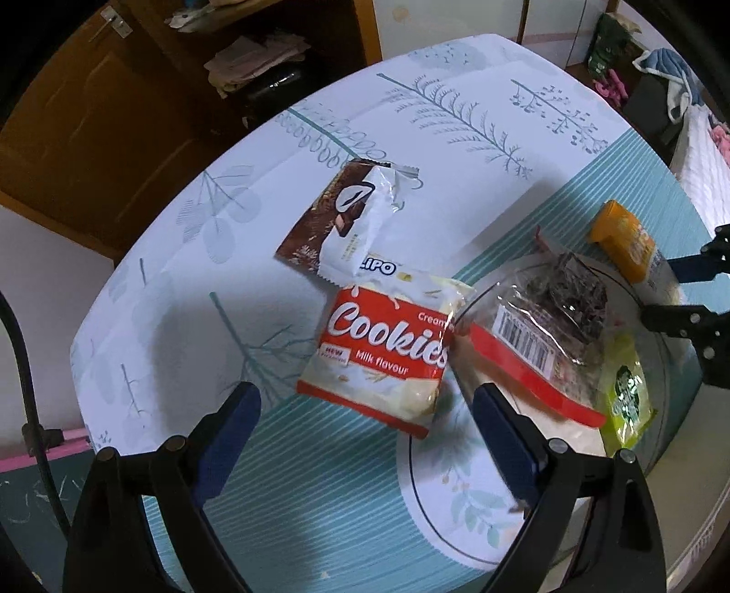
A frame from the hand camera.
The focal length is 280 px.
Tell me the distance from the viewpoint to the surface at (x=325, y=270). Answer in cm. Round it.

About 14 cm from the camera.

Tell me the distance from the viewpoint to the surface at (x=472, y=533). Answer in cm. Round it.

About 11 cm from the camera.

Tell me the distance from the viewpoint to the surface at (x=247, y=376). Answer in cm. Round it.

About 15 cm from the camera.

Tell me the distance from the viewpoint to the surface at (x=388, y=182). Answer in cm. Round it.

About 14 cm from the camera.

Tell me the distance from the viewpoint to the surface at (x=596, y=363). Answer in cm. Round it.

About 10 cm from the camera.

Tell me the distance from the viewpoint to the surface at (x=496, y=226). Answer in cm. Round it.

About 14 cm from the camera.

